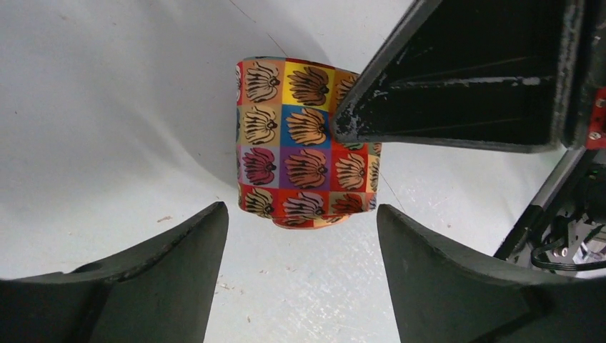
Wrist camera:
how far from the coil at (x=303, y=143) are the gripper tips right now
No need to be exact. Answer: Around 0.03 metres, I'd say.
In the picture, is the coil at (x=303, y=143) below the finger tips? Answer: No.
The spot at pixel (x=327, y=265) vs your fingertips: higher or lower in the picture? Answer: In the picture, the spot at pixel (x=327, y=265) appears lower than the fingertips.
